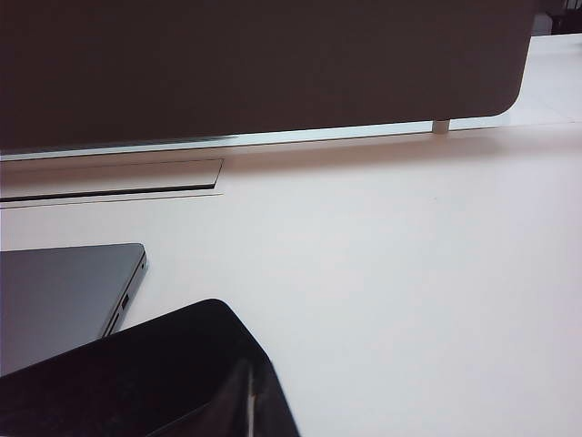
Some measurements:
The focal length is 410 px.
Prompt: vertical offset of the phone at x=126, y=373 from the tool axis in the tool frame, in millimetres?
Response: Down by 129mm.

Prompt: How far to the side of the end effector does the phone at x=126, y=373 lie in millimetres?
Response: Left by 95mm.

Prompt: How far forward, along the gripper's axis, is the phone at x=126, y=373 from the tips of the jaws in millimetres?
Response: 99mm.

